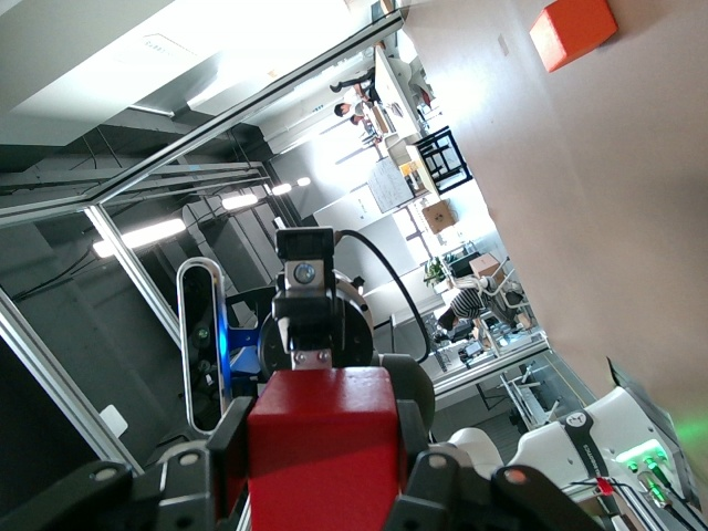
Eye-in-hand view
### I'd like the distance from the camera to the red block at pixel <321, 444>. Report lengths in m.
0.137 m.

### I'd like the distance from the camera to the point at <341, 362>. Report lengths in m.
0.278 m.

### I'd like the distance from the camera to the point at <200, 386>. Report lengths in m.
0.281 m.

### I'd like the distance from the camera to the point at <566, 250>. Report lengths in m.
0.797 m.

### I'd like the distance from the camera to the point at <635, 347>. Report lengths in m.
0.694 m.

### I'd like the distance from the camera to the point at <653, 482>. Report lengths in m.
0.770 m.

